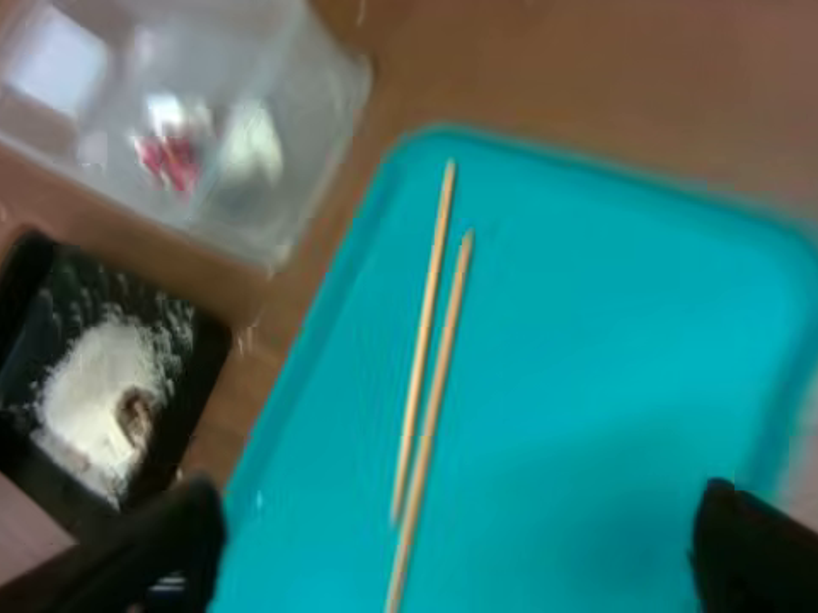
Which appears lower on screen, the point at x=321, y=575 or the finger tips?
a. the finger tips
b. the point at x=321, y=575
b
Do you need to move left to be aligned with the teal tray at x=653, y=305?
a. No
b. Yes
a
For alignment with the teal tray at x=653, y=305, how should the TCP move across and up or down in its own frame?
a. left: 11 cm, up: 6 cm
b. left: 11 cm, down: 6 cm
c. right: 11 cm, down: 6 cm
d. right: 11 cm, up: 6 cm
c
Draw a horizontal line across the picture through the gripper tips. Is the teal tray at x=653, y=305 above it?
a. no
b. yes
b
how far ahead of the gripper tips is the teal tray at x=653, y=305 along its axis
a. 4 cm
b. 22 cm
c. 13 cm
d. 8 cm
b
